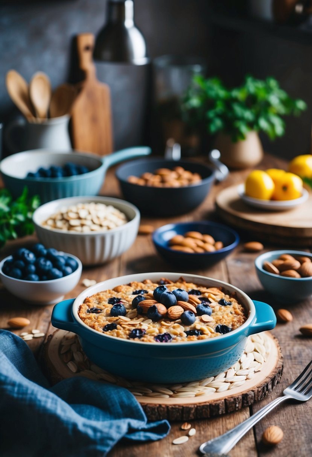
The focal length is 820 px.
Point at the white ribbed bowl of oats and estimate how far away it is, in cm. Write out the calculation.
Location: (88, 226)
Edges: (34, 224), (137, 229)
Span in the image = sqrt((137 - 34)**2 + (229 - 224)**2) = 103 px
True span ~ 14.5 cm
Distance from the camera = focal length * true span / span in the image = 820 * 14.5 / 103 = 115.4 cm
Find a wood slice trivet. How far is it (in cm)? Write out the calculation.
Location: (175, 404)
Edges: (44, 368), (267, 394)
Span in the image = sqrt((267 - 44)**2 + (394 - 368)**2) = 225 px
True span ~ 24.3 cm
Distance from the camera = focal length * true span / span in the image = 820 * 24.3 / 225 = 88.6 cm
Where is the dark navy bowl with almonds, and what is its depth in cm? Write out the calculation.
Location: (190, 257)
Edges: (154, 244), (239, 241)
Span in the image = sqrt((239 - 154)**2 + (244 - 241)**2) = 85 px
True span ~ 12.2 cm
Distance from the camera = focal length * true span / span in the image = 820 * 12.2 / 85 = 117.7 cm
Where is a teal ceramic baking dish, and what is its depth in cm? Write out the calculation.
Location: (163, 354)
Edges: (53, 325), (271, 328)
Span in the image = sqrt((271 - 53)**2 + (328 - 325)**2) = 218 px
True span ~ 23.3 cm
Distance from the camera = focal length * true span / span in the image = 820 * 23.3 / 218 = 87.6 cm
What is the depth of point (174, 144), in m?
1.63
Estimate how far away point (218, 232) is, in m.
1.22
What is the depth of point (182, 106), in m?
1.60
